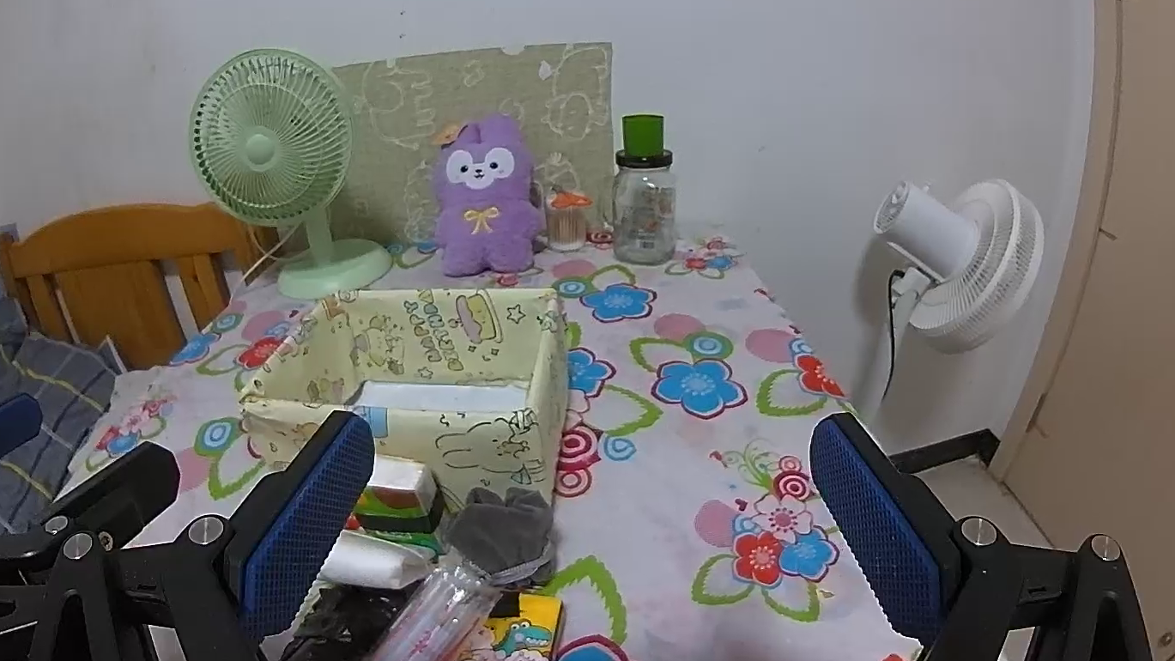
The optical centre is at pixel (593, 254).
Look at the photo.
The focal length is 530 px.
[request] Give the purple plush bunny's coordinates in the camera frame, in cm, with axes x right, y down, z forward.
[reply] (-13.8, -11.5, 66.3)
